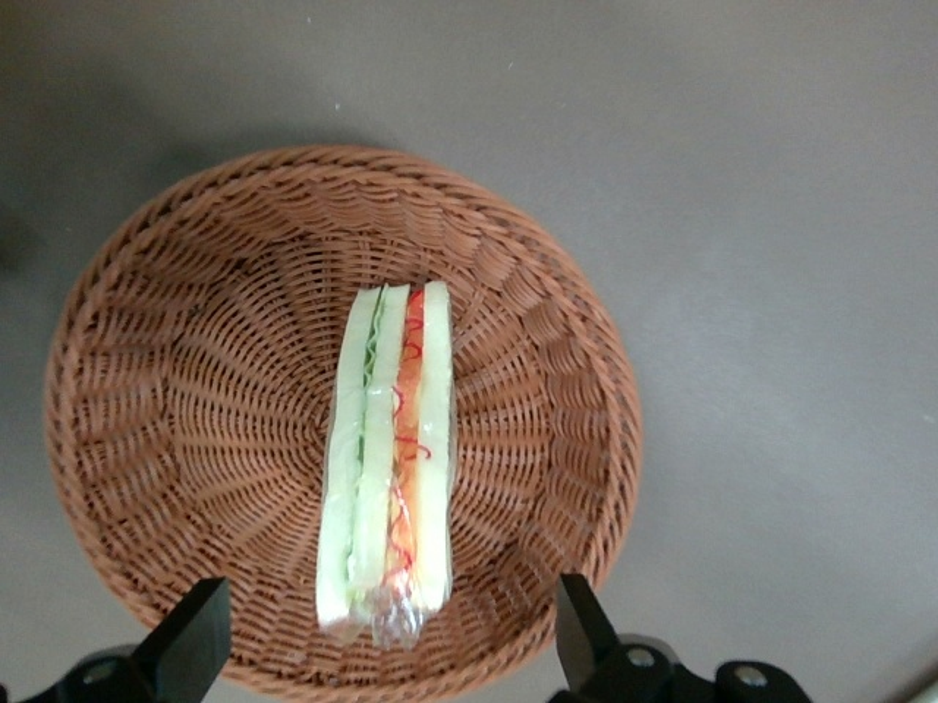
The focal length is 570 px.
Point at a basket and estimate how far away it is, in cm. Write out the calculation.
Position in the image: (178, 366)
Endpoints: (44, 423), (641, 423)
Size in the image = 641 − 44 = 597 px
Real size ≈ 28.0 cm
Distance = focal length × real size ÷ size in the image = 570 × 28.0 ÷ 597 = 26.7 cm
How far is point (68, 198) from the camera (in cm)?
29.8
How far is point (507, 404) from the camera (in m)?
0.31
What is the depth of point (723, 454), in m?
0.33
